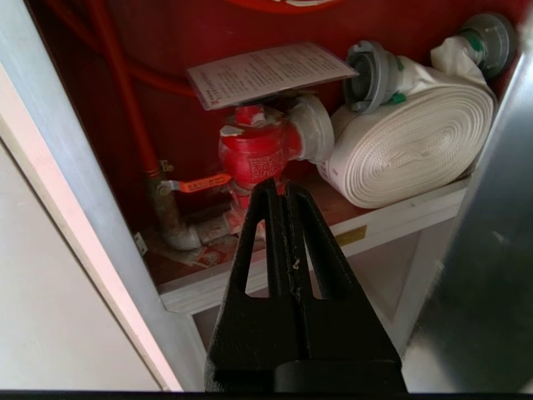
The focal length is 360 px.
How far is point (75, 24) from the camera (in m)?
0.420
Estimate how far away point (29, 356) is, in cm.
85.8
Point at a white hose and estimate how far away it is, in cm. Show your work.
Position in the image: (407, 146)
Edges: (341, 192), (479, 73)
Apparent size = √((479 − 341)² + (192 − 73)²) = 182 px
Physical size ≈ 29.7 cm
Depth = focal length × physical size ÷ apparent size = 360 × 29.7 ÷ 182 = 58.7 cm
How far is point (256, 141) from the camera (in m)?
0.497
